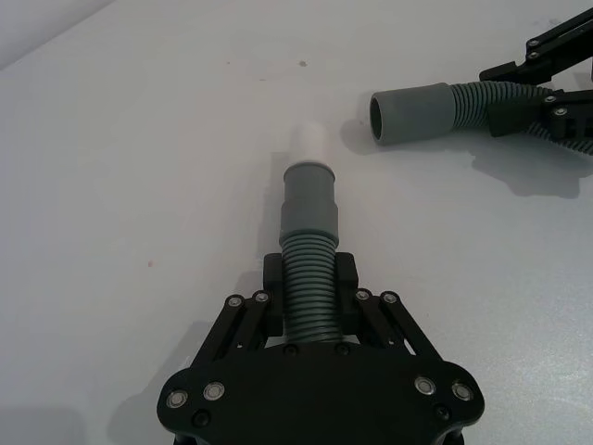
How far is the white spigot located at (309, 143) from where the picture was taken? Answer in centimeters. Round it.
17cm
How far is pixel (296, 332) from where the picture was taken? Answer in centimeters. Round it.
13cm
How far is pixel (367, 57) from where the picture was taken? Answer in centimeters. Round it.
22cm
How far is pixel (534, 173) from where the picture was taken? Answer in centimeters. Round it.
19cm
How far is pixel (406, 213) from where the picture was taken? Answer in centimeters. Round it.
16cm
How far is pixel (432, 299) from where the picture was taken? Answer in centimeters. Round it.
14cm
